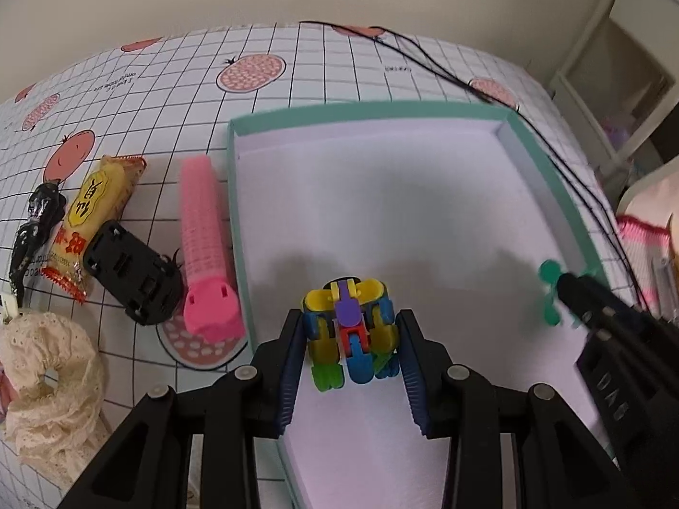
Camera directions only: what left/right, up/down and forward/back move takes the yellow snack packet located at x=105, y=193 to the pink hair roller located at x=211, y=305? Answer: right by 3.5 inches / down by 2.3 inches / back by 0.7 inches
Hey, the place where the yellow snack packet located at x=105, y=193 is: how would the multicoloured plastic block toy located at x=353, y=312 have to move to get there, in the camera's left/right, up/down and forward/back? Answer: left by 6.0 inches / up by 2.2 inches / forward by 1.3 inches
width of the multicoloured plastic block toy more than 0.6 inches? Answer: yes
